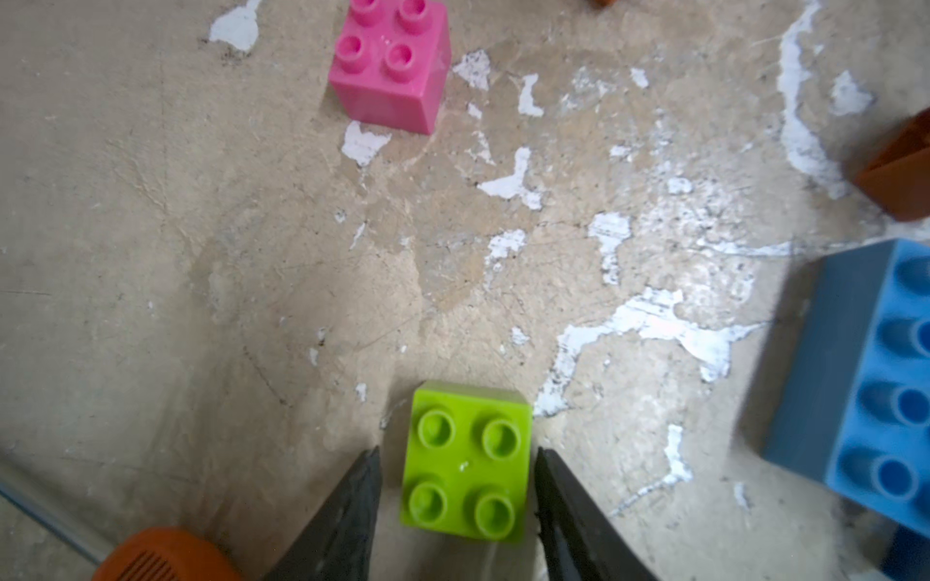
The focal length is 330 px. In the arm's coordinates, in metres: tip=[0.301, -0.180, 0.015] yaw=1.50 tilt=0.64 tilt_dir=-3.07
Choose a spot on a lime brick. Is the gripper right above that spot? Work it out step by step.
Lime brick: at (465, 462)
Spot straight below the gripper: (462, 469)
Offset right in the picture ≈ 0.002 m
Offset up in the picture ≈ 0.007 m
Picture right, in the arm's axes = (cos(yaw), sin(yaw)) = (cos(1.50), sin(1.50)) = (0.071, 0.997)
Picture up, in the arm's axes = (-sin(yaw), cos(yaw)) = (-0.997, 0.071)
Move = offset right × picture right + offset up × picture up = 0.002 × (0.071, 0.997) + 0.007 × (-0.997, 0.071) = (-0.007, 0.002) m
Target = tip + move = (0.301, -0.180) + (-0.007, 0.002) = (0.294, -0.178) m
Length of the move = √((-0.007)² + 0.002²) = 0.007 m
Lined up (within 0.02 m)? 0.007 < 0.02, so yes
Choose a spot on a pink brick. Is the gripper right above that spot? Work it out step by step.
Pink brick: at (393, 65)
Spot straight below the gripper: (462, 469)
Offset right in the picture ≈ -0.019 m
Offset up in the picture ≈ 0.111 m
Picture right, in the arm's axes = (cos(yaw), sin(yaw)) = (cos(1.50), sin(1.50)) = (0.071, 0.997)
Picture up, in the arm's axes = (-sin(yaw), cos(yaw)) = (-0.997, 0.071)
Move = offset right × picture right + offset up × picture up = -0.019 × (0.071, 0.997) + 0.111 × (-0.997, 0.071) = (-0.112, -0.011) m
Target = tip + move = (0.301, -0.180) + (-0.112, -0.011) = (0.189, -0.191) m
Length of the move = √((-0.112)² + (-0.011)²) = 0.113 m
Lined up (within 0.02 m)? 0.113 ≥ 0.02, so no
